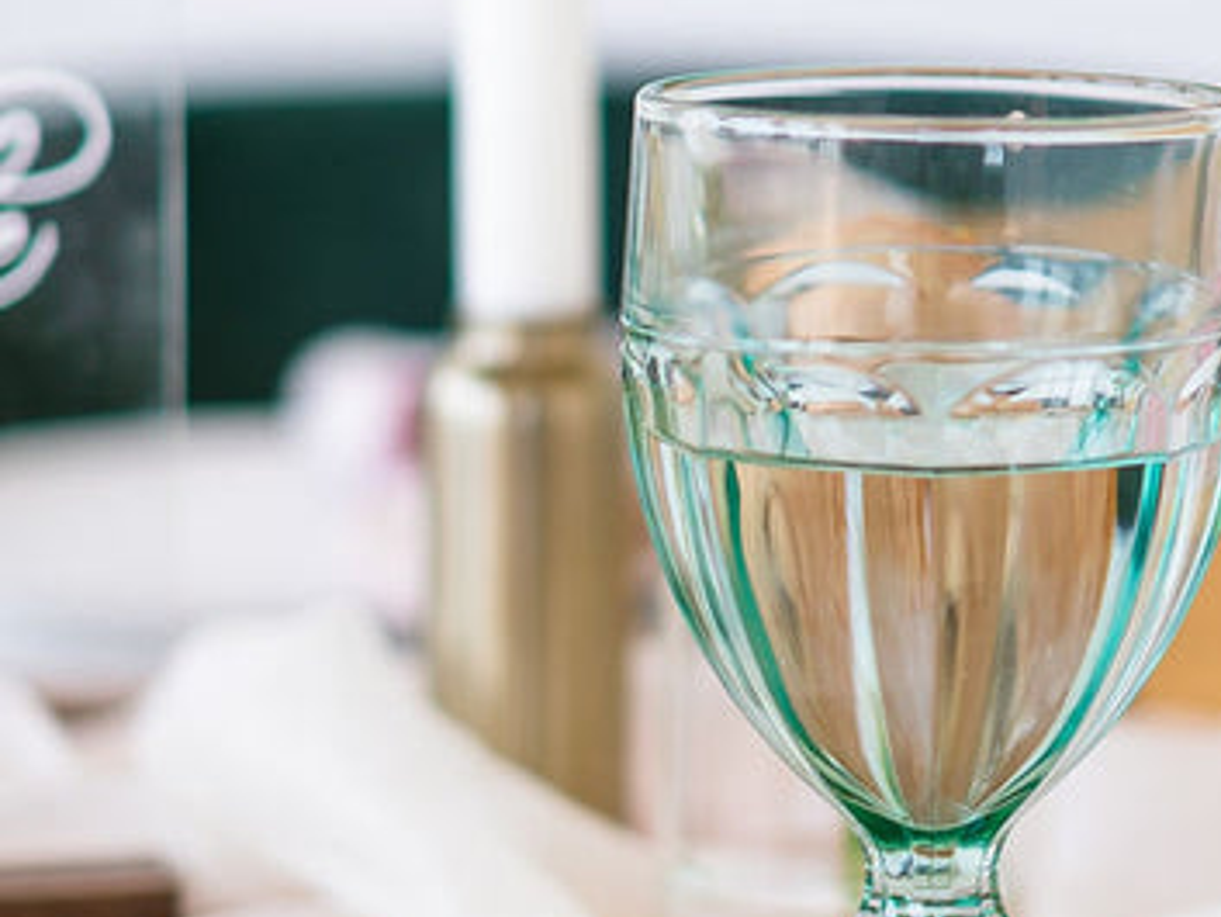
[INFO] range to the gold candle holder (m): 0.90
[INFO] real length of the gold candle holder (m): 0.08
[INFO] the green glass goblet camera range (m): 0.69
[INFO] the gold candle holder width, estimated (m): 0.03
